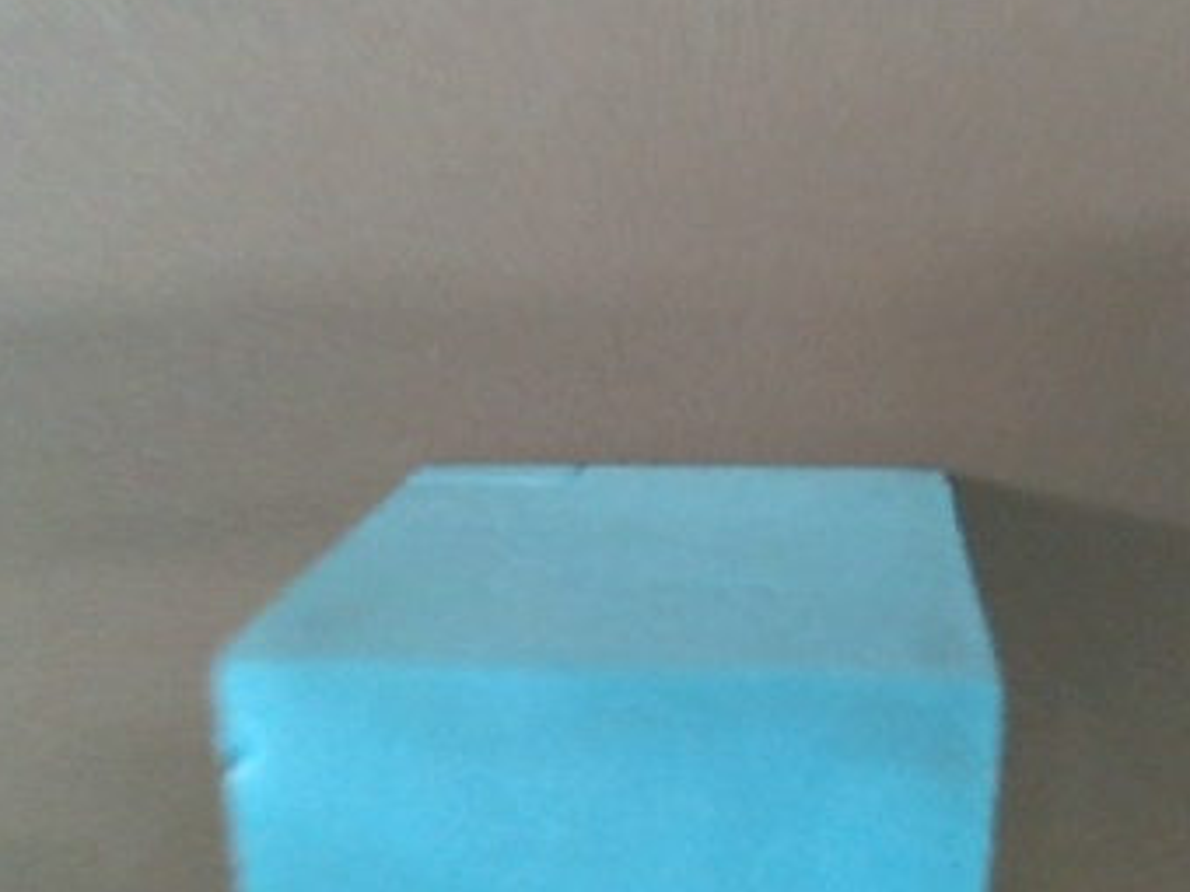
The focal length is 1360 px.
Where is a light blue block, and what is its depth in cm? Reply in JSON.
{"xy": [614, 795], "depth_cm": 10.4}
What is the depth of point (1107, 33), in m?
0.139
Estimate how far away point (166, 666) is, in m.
0.168
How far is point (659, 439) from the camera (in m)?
0.154
